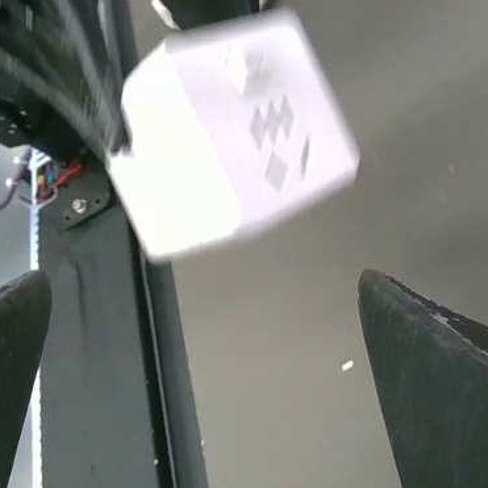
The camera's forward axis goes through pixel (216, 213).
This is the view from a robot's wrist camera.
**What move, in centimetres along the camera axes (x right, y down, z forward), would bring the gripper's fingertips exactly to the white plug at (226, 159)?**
0.6, -3.5, -0.4

